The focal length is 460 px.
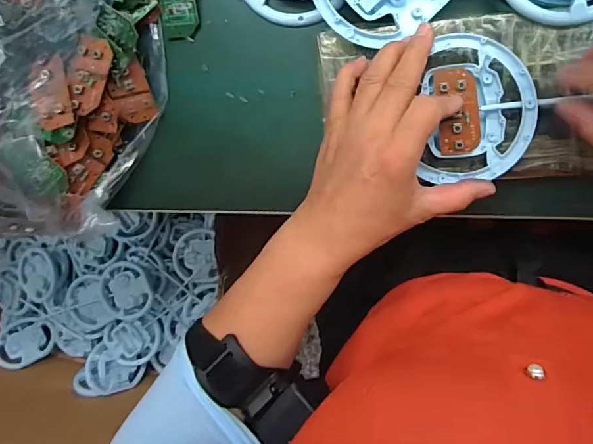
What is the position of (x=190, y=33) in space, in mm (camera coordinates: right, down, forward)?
(-87, -159, 375)

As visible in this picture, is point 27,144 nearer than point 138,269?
Yes

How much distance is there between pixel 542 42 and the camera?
0.297 m

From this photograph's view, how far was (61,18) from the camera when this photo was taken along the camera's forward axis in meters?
0.336

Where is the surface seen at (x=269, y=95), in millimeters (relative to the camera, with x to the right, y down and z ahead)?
(-21, -107, 375)

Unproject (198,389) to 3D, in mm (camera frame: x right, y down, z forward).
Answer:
(-61, 107, 333)

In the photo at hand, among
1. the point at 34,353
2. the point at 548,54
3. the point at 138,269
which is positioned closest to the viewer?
the point at 548,54

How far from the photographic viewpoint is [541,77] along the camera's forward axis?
30.3 centimetres

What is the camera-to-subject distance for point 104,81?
366 millimetres

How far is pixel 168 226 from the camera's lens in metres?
0.920

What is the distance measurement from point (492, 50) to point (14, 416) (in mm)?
1013

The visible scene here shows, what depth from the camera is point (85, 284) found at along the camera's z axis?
93.2 cm

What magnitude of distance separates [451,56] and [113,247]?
0.770 meters

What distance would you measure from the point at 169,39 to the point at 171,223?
0.575 meters

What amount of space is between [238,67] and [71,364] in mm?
895

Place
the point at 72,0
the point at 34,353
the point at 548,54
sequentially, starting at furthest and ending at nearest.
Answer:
the point at 34,353, the point at 72,0, the point at 548,54

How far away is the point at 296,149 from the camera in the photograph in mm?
388

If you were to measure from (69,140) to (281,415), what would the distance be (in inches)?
10.15

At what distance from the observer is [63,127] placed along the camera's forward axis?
1.209ft

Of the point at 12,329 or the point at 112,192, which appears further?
the point at 12,329

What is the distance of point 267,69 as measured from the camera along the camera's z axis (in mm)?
370

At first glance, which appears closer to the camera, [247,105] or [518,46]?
[518,46]

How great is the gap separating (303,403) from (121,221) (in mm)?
657
